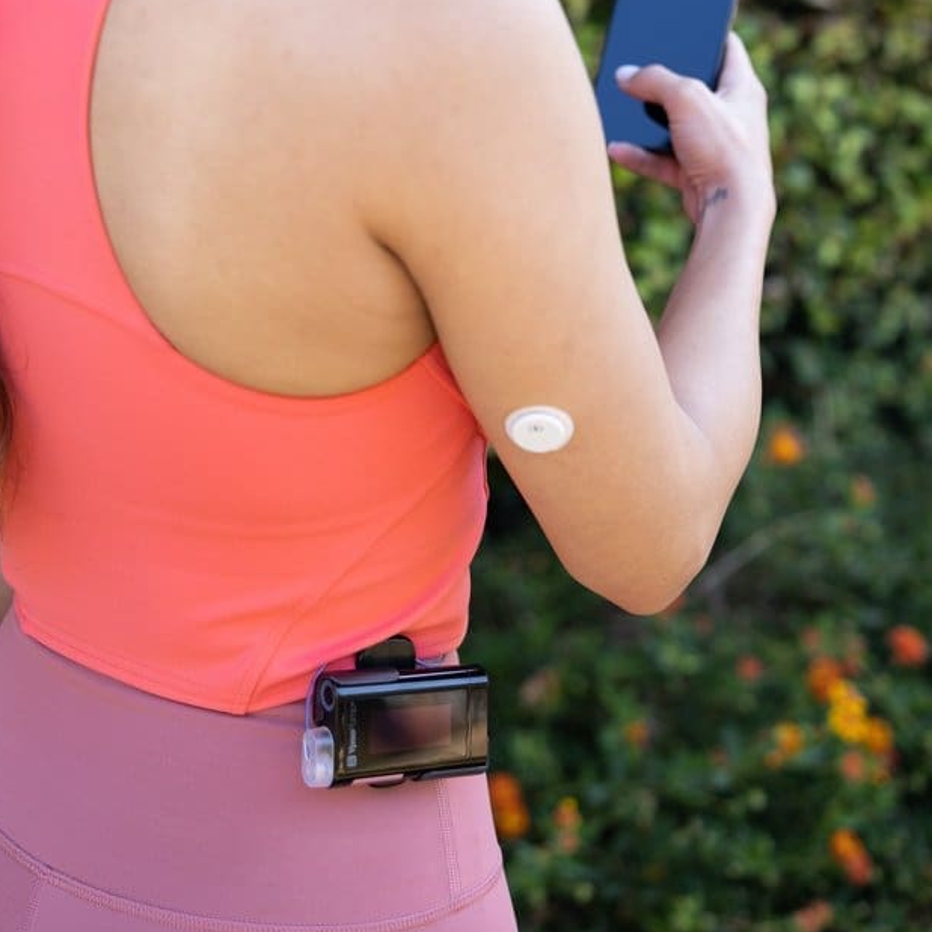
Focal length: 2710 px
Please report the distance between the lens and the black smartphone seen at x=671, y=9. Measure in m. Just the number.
1.485

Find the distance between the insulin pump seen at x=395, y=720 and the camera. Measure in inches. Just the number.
45.8

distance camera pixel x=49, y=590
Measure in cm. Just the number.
123.3

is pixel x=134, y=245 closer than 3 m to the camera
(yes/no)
Yes.

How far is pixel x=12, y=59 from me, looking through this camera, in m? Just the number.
1.162

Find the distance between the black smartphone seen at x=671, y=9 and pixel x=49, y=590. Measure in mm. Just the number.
488

